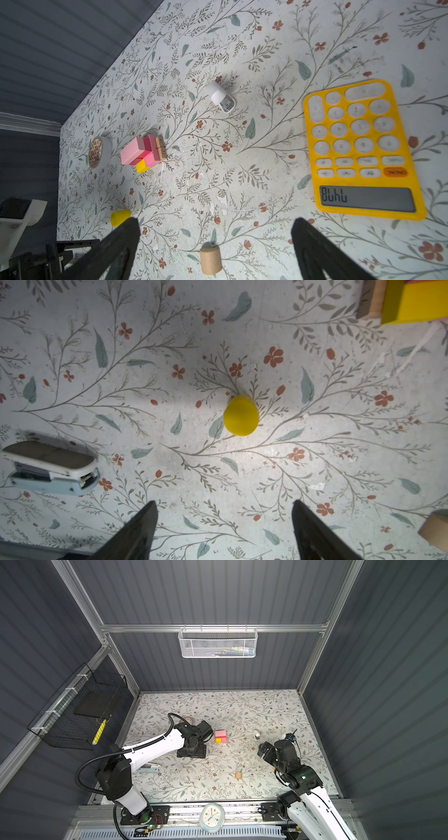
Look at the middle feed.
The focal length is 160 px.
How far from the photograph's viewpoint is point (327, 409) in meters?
0.151

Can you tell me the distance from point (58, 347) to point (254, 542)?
314 mm

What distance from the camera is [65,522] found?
0.246m

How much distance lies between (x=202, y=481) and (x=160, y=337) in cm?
15.4

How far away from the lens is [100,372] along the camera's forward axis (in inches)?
6.69

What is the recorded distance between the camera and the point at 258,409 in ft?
0.523

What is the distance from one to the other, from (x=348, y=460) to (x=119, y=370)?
25.5 cm

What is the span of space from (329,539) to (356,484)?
0.142 meters

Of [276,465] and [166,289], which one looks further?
[276,465]

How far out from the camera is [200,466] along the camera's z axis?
186mm

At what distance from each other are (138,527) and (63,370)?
198 millimetres

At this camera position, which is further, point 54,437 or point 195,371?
point 54,437

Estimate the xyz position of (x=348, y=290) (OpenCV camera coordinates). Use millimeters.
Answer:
(98, -95, 123)

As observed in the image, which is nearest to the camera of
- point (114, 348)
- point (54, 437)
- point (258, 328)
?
point (258, 328)

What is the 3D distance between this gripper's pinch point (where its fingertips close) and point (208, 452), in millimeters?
89

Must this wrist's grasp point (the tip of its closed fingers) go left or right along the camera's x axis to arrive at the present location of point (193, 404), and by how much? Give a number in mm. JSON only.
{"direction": "left", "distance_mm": 32}

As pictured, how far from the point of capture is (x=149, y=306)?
14.6 centimetres

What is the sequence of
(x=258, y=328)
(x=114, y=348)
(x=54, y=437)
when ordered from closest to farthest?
(x=258, y=328) → (x=114, y=348) → (x=54, y=437)

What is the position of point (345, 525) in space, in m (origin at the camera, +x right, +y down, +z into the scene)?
(0.142, 0.115, 0.183)

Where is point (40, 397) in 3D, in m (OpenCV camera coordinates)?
(-0.221, -0.025, 0.189)

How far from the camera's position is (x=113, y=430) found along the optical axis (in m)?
0.188

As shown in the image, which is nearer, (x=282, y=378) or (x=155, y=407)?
(x=282, y=378)

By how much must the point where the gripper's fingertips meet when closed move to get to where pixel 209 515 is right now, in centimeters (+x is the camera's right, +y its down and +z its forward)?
(-1.8, 6.5, 11.1)

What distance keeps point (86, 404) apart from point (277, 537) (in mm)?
278

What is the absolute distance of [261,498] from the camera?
7.40 inches

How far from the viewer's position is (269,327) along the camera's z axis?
0.138m

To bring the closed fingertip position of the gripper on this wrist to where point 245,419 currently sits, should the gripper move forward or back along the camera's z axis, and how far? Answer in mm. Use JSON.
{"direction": "forward", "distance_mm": 38}
